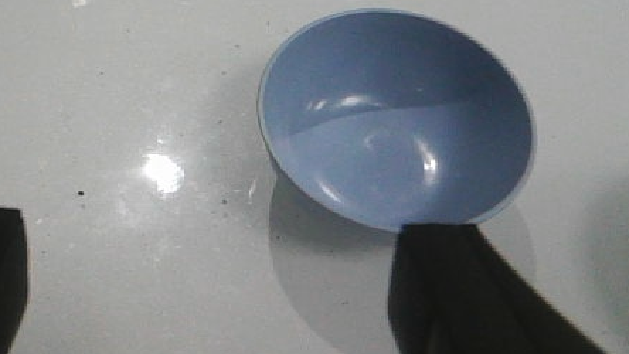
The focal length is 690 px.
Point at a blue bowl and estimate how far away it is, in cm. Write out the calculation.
Position in the image: (394, 119)
Opposite edges: (395, 12), (395, 230)
Size in the image = 230 - 12 = 218 px
True size ≈ 11.8 cm
Depth = focal length · true size / size in the image = 690 · 11.8 / 218 = 37.3 cm
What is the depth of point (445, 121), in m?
0.388
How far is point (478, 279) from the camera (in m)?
0.093
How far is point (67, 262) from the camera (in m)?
0.353
